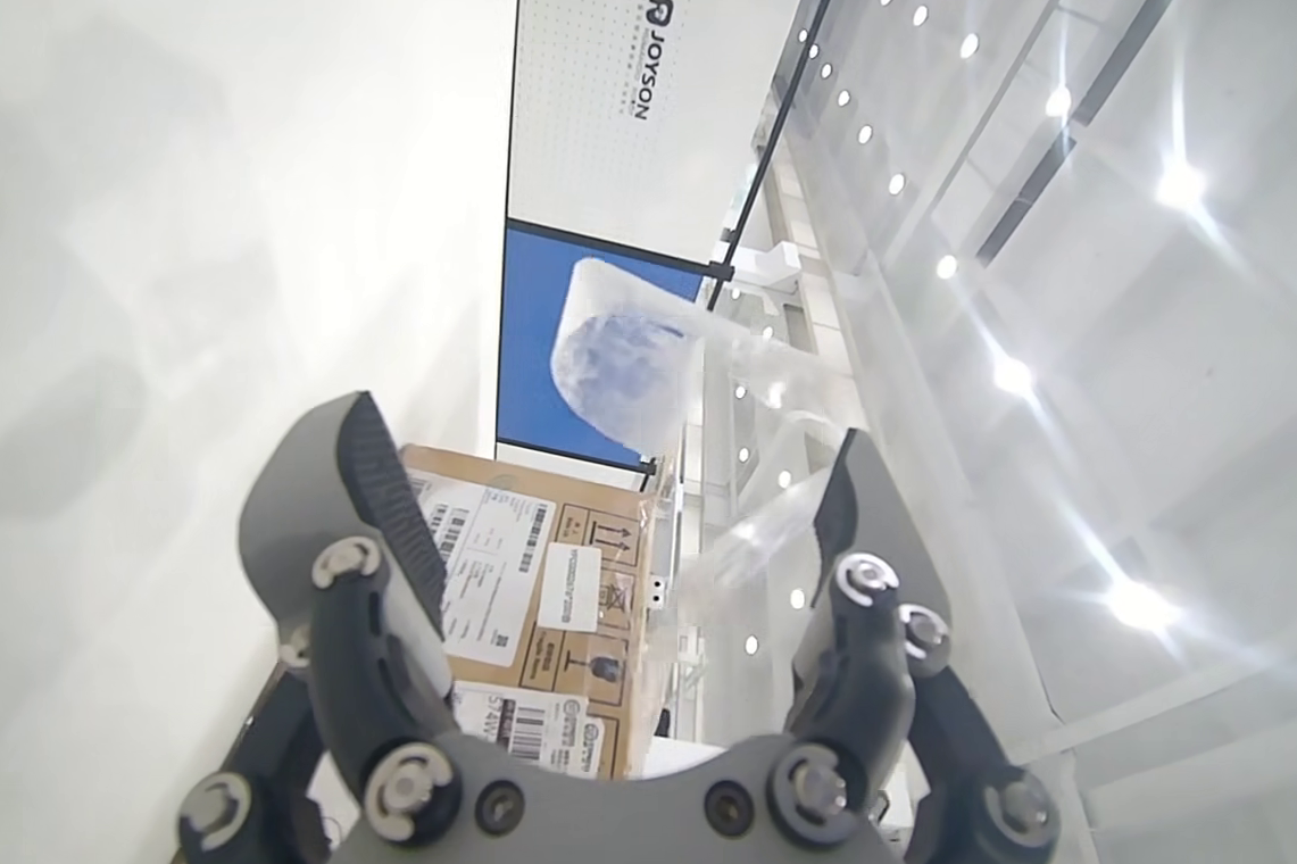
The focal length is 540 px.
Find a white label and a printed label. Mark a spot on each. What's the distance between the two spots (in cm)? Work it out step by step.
White label: at (572, 570), depth ≈ 28.9 cm
Printed label: at (485, 532), depth ≈ 28.9 cm
Offset in the image plane ≈ 5.0 cm
Depth offset = 28.9 - 28.9 = 0.0 cm
Distance = √(offset in the image plane² + depth offset²) = √(5.0² + 0.0²) = 5.0 cm
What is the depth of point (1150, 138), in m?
3.66
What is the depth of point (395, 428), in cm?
30.9
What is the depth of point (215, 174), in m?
0.14
